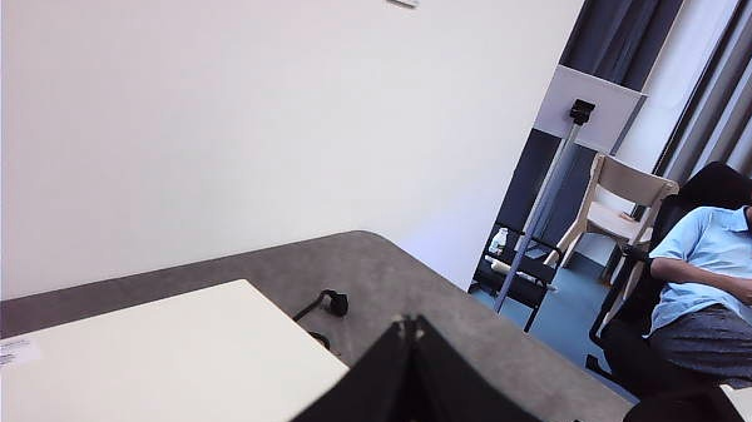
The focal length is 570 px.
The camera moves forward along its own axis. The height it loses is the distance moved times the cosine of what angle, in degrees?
67
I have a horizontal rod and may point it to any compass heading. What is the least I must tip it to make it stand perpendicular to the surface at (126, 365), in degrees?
88
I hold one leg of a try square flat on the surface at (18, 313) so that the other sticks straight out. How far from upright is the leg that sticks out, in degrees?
0
